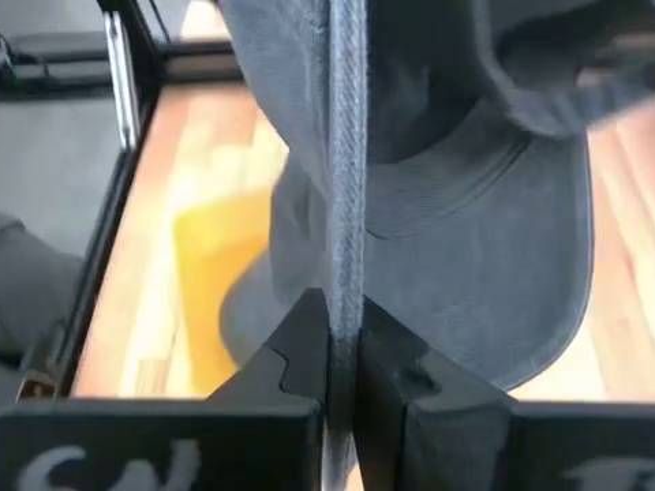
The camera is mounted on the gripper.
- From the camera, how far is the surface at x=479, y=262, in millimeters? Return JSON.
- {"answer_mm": 180}
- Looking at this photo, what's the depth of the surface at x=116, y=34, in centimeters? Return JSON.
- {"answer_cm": 50.4}
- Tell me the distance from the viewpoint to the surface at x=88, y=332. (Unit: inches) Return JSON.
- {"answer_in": 17.1}
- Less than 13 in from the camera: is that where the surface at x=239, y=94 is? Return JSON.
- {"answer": false}
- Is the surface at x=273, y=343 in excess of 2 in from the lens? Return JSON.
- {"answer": true}
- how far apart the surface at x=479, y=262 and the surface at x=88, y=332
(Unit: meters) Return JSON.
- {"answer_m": 0.406}
